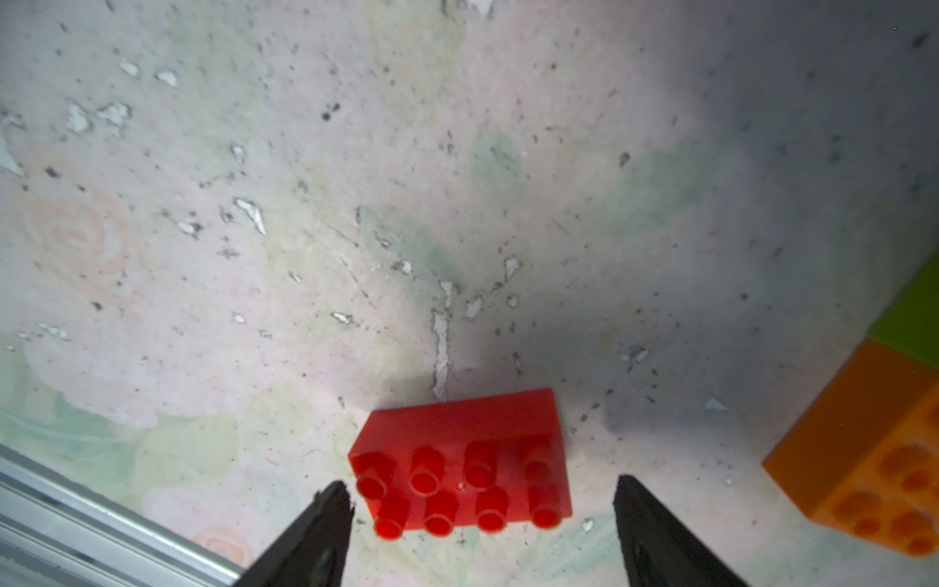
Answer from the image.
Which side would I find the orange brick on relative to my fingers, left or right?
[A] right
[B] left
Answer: [A] right
